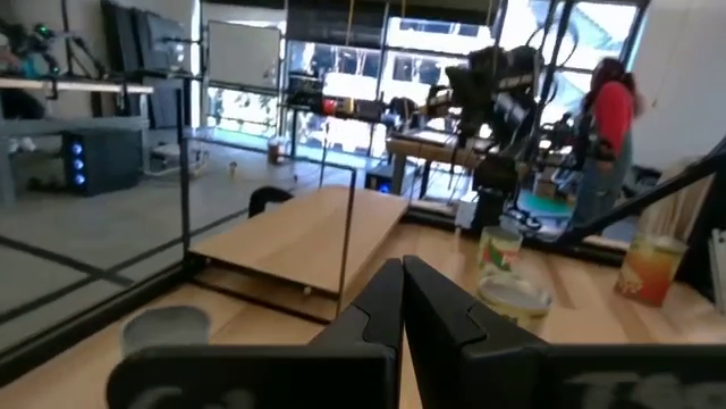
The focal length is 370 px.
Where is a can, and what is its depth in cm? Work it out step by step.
Pixel: (515, 299)
Edges: (481, 280), (546, 316)
Size in the image = √((546 - 481)² + (316 - 280)²) = 74 px
Physical size ≈ 6.3 cm
Distance from the camera = focal length · physical size / size in the image = 370 · 6.3 / 74 = 31.5 cm
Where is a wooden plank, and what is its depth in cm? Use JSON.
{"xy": [286, 243], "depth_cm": 49.4}
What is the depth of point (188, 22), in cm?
417.2
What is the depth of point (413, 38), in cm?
408.3
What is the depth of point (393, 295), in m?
0.077
